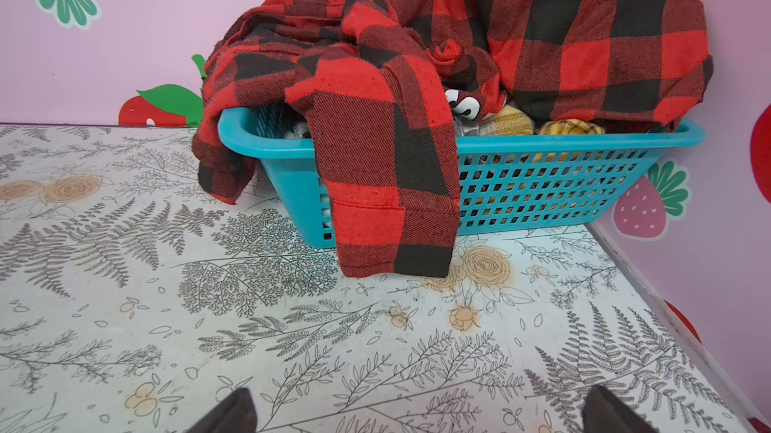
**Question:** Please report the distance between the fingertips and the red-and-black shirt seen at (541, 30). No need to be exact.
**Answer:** 0.30 m.

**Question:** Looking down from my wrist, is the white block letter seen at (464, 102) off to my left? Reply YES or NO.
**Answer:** NO.

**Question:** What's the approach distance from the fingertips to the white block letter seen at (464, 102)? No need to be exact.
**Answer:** 0.23 m.

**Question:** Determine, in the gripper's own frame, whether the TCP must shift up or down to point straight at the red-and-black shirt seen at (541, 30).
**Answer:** Up.

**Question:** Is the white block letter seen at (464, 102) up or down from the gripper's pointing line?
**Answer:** Up.

